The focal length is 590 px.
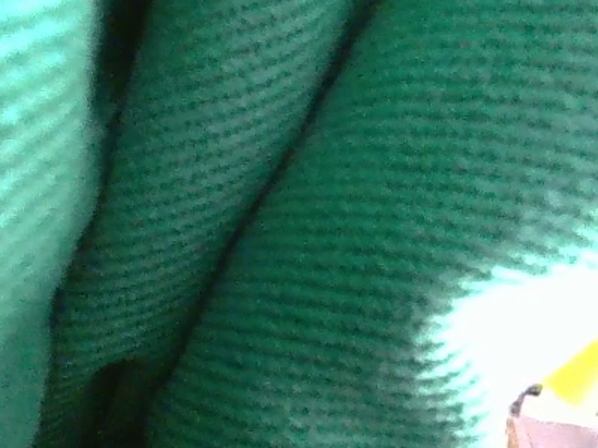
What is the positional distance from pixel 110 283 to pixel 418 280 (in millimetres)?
30

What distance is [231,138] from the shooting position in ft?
0.177

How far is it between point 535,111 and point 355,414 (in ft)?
0.094

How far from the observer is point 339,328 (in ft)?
0.164

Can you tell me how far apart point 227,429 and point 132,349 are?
14 mm

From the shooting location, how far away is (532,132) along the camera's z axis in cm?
4.5

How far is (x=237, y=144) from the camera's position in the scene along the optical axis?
5.4cm

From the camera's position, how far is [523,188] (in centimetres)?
4.6

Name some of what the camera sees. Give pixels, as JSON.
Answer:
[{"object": "long pants", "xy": [269, 204]}]

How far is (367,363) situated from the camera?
0.161 ft

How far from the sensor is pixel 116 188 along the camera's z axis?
5.6 cm

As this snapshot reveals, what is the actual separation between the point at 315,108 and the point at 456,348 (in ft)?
0.084

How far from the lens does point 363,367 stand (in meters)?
0.050

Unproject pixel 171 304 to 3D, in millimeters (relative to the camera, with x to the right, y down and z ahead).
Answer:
(-13, 8, 60)

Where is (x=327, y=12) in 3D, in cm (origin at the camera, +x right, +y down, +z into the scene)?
(0.2, -1.9, 5.3)
